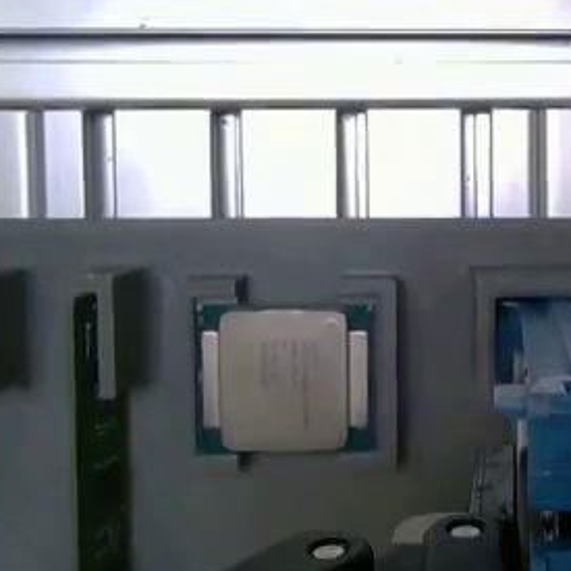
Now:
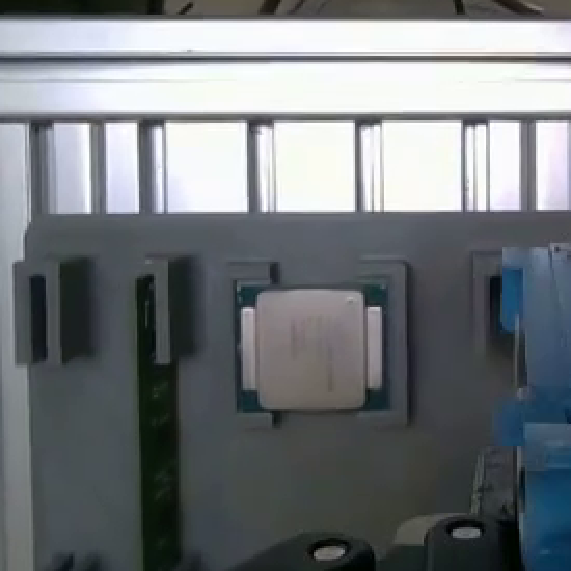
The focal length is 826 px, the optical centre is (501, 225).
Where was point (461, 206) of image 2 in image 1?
[460, 212]
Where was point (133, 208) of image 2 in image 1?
[78, 213]
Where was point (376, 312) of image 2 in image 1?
[361, 337]
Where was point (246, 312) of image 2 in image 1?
[207, 336]
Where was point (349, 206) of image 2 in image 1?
[330, 211]
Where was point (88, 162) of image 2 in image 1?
[24, 158]
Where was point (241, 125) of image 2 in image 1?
[204, 114]
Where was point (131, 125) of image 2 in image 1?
[75, 114]
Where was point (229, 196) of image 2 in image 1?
[190, 199]
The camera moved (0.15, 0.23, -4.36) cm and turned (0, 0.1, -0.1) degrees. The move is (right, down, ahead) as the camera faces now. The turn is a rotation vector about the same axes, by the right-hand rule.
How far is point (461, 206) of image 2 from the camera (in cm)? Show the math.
Same point in image 1: (460, 212)
Lens distortion: small
Corrected for the turn = (460, 212) rotated by (0, -0.1, 0.1) degrees = (459, 212)
Shift in y = 212 − 206 = 6 px, too small to triangulate
Estimated depth ≈ 30.9 cm
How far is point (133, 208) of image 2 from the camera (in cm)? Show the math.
Same point in image 1: (78, 213)
Lens distortion: small
Corrected for the turn = (78, 213) rotated by (0, -0.1, 0.1) degrees = (76, 212)
Shift in x = 76 − 133 = -57 px
Pixels from centre = 76 − 501 = -425 px
Depth = (focal length × move right − pixels from centre × move ahead) ÷ shift = (826 × 0.15 − (-425) × (-4.36)) ÷ (-57) = (123.9 − 1853) ÷ (-57) = -1729.1 ÷ (-57) = 30.3 cm
